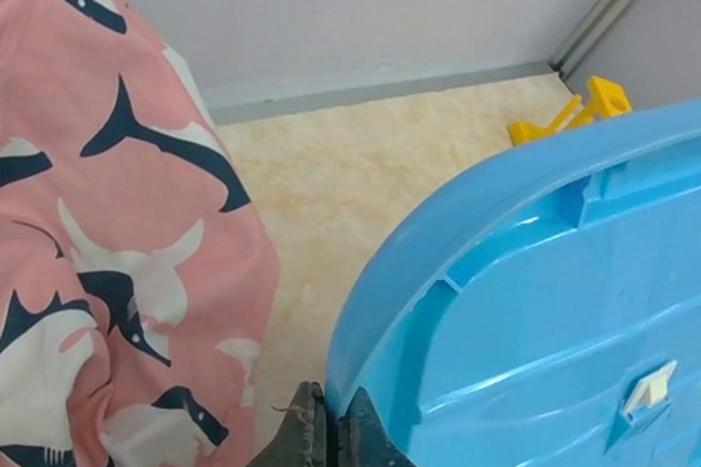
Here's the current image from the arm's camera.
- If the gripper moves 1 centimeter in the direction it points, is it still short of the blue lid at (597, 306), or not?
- Yes.
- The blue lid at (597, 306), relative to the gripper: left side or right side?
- I'm going with right.
